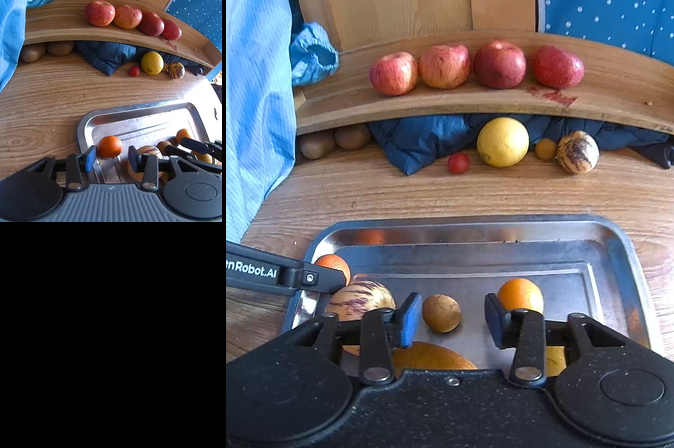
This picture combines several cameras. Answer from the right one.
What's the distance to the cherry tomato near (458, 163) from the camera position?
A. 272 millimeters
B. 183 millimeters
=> A. 272 millimeters
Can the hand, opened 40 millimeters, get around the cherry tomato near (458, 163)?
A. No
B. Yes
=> B. Yes
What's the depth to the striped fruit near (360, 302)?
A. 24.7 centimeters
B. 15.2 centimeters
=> B. 15.2 centimeters
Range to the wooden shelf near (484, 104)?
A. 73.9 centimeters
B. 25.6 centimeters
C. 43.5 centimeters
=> B. 25.6 centimeters
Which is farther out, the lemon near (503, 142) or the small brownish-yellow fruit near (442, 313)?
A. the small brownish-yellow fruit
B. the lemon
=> B. the lemon
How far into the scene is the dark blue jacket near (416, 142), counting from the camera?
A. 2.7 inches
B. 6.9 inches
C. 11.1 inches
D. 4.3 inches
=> C. 11.1 inches
